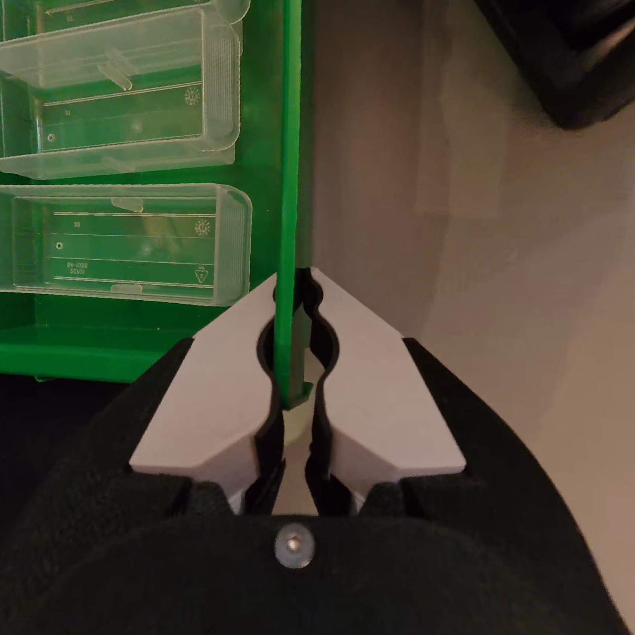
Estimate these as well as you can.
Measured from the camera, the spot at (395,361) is 8.9 cm away.
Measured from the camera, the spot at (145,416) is 7.1 cm away.
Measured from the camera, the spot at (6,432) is 24.1 cm away.
